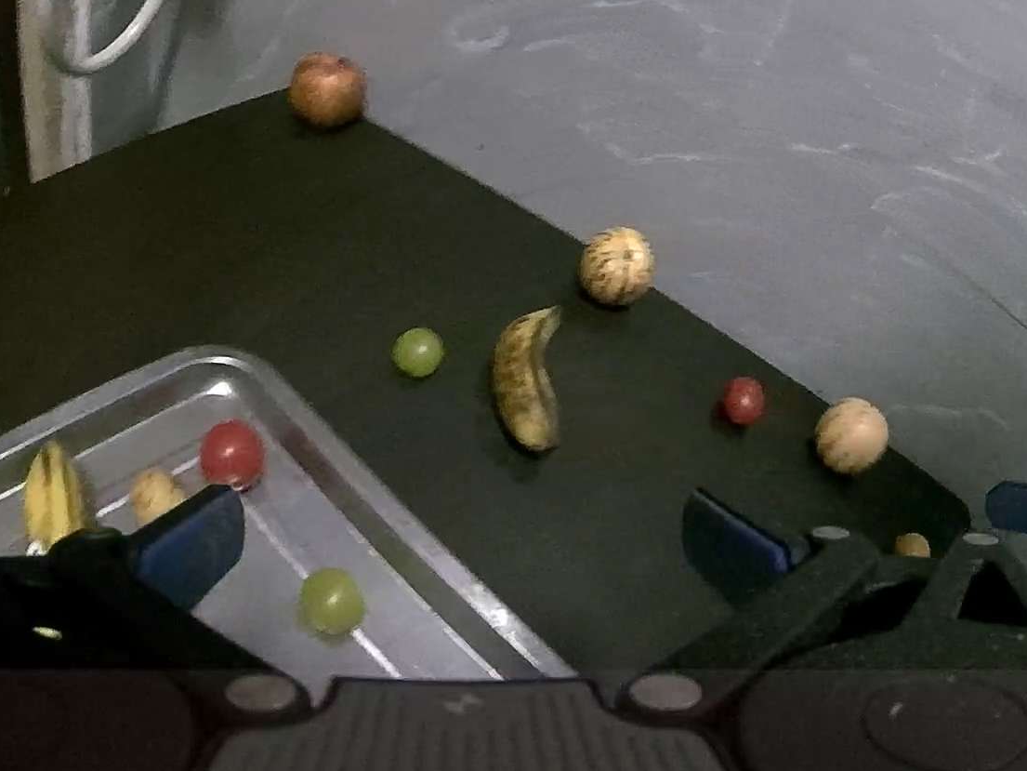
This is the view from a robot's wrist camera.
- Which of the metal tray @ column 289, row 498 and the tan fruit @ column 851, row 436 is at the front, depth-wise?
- The metal tray.
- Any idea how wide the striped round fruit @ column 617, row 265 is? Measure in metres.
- 0.054 m.
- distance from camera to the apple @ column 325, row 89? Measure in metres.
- 0.529 m.
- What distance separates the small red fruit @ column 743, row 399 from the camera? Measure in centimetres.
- 42.2 cm.
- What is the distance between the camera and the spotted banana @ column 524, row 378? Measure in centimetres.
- 37.2 cm.
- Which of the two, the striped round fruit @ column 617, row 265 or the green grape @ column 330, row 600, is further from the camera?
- The striped round fruit.
